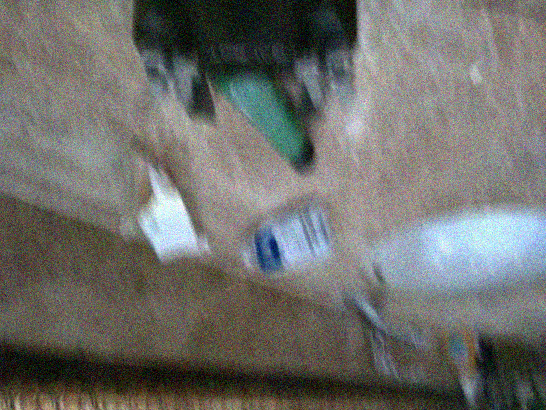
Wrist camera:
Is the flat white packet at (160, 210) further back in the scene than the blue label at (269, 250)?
No
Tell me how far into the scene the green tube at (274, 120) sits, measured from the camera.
Around 21 cm
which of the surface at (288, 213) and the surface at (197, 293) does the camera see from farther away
The surface at (197, 293)
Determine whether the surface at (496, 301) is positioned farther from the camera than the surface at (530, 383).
No
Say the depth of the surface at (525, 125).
Around 24 cm
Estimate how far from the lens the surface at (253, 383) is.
Around 50 cm
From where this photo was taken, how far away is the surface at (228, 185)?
Around 32 cm
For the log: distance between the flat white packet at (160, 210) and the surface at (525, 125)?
Around 34 cm
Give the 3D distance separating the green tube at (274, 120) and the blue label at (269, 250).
Around 19 cm
